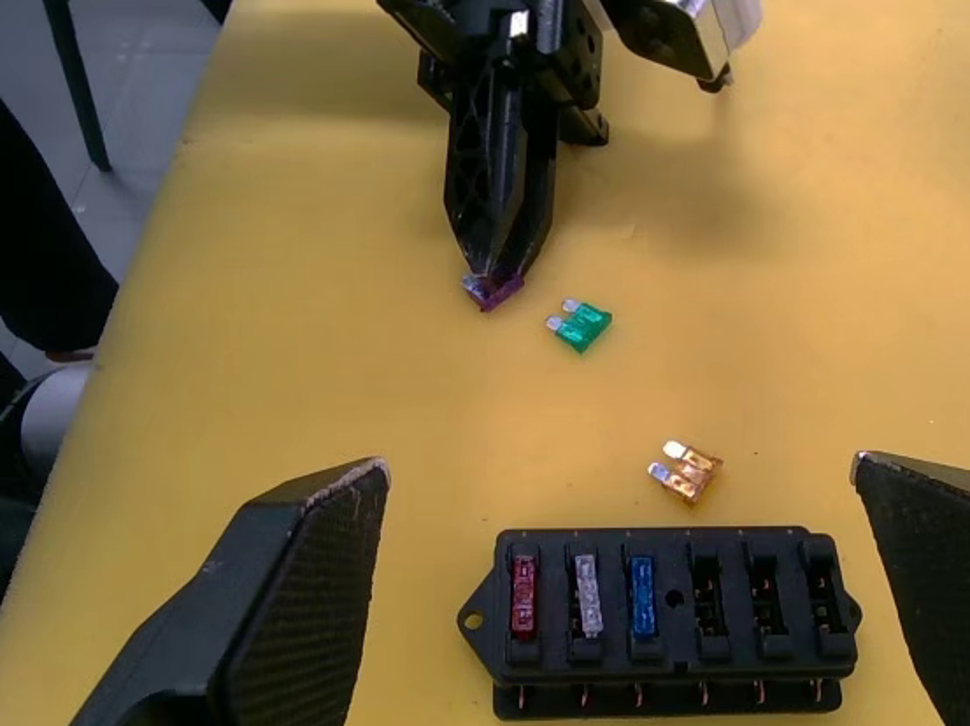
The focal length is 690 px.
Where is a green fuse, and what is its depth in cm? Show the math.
Position in the image: (586, 323)
Opposite edges: (563, 339), (591, 307)
Apparent size = sqrt((591 - 563)^2 + (339 - 307)^2) = 43 px
Actual size ≈ 1.5 cm
Depth = focal length * actual size / apparent size = 690 * 1.5 / 43 = 24.1 cm
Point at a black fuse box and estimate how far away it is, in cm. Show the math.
Position in the image: (711, 621)
Opposite edges: (458, 625), (858, 619)
Apparent size = sqrt((858 - 458)^2 + (625 - 619)^2) = 400 px
Actual size ≈ 10.4 cm
Depth = focal length * actual size / apparent size = 690 * 10.4 / 400 = 17.9 cm
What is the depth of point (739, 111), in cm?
29.2
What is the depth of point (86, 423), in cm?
22.3
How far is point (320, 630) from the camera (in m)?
0.07
